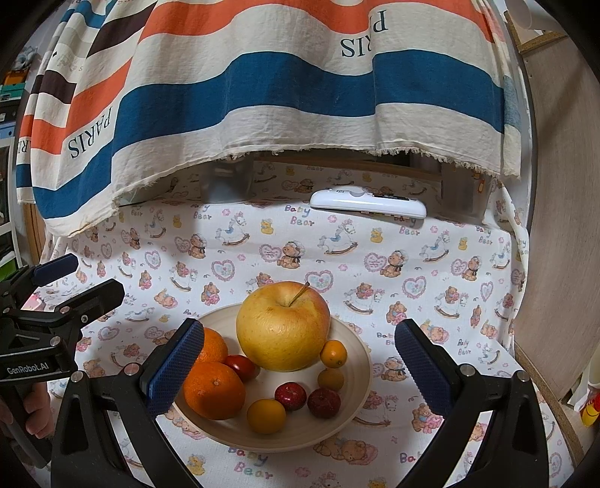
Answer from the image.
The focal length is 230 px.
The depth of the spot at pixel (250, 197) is 13 in.
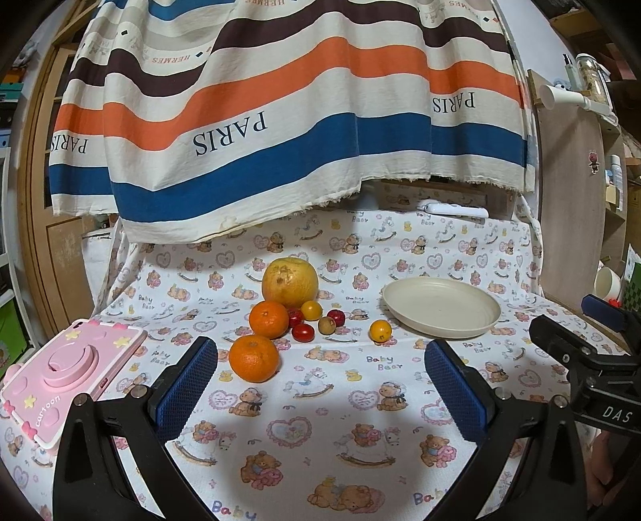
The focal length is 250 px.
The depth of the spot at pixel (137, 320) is 14 in.
